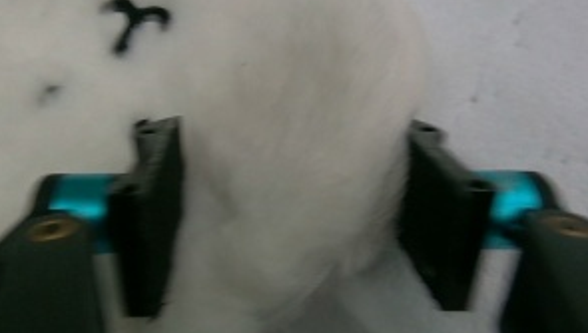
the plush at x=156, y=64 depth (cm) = 13.0
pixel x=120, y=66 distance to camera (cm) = 13.5
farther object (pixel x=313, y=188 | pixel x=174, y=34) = pixel x=174, y=34
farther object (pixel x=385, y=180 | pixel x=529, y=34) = pixel x=529, y=34
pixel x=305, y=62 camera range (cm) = 10.9
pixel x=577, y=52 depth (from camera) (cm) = 11.9
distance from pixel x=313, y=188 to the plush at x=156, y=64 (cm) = 6.6
